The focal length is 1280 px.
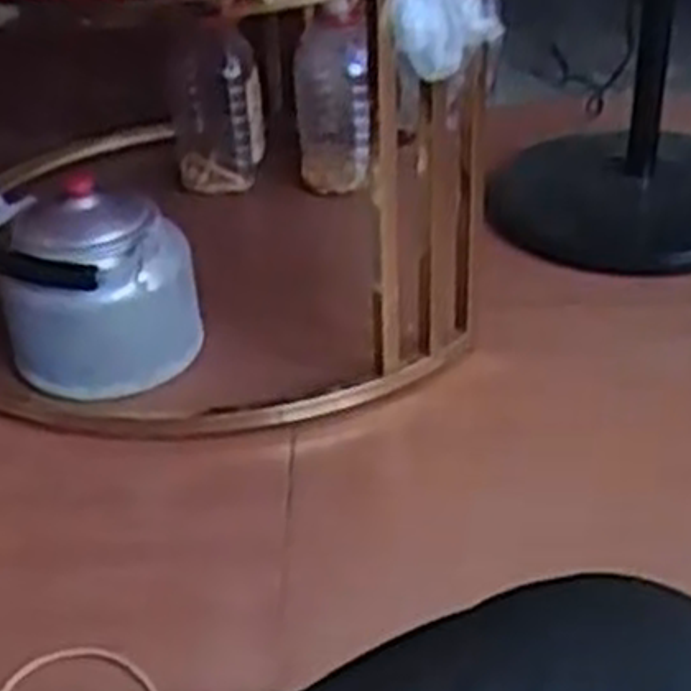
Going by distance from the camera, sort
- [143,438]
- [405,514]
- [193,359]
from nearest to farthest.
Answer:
[405,514] → [143,438] → [193,359]

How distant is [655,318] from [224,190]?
2.128 ft

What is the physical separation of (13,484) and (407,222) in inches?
23.03

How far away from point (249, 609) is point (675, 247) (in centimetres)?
74.4

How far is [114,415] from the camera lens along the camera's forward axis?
1320 mm

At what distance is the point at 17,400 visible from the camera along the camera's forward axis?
4.417 feet

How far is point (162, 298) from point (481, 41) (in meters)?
0.426

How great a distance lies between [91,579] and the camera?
1155mm

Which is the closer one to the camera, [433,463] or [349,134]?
[433,463]

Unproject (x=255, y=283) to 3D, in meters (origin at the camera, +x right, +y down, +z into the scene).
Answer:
(-0.110, -0.075, 1.565)

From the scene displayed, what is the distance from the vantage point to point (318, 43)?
173.1cm

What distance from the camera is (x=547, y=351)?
139.8cm

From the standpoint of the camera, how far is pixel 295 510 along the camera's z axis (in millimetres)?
1228

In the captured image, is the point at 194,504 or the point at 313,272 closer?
the point at 194,504

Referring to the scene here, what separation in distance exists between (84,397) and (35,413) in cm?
6.5

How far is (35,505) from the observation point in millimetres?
1292

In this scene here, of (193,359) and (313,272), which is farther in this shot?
(313,272)

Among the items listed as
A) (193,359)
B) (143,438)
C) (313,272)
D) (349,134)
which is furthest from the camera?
(349,134)

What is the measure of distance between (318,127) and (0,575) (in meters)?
0.925

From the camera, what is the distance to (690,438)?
1.209 meters

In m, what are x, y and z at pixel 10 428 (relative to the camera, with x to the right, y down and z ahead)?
(-0.352, 0.087, 1.330)

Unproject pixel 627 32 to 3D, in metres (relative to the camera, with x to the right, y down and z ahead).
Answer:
(0.459, -0.509, 2.120)

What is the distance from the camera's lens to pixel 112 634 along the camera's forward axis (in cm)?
107.4
